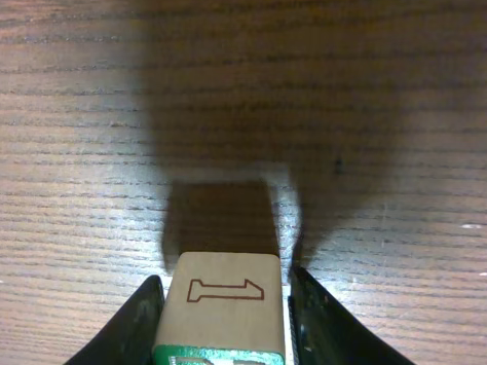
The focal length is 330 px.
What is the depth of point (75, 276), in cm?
11.0
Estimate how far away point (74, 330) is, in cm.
12.4
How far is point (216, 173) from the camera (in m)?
0.085
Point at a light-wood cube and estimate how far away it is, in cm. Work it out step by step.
Position in the image: (220, 328)
Endpoints: (164, 308), (282, 308)
Size in pixels = 282 - 164 = 118 px
Actual size ≈ 2.9 cm
Depth = focal length × actual size / size in pixels = 330 × 2.9 / 118 = 8.1 cm
